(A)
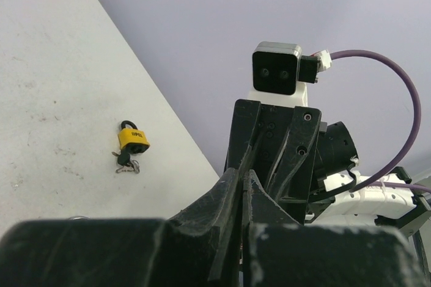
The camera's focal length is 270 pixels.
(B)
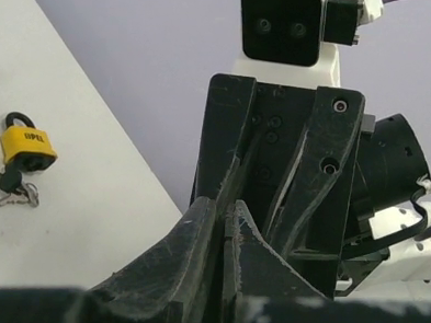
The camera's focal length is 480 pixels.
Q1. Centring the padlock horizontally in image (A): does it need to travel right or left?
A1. right

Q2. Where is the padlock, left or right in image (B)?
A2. left

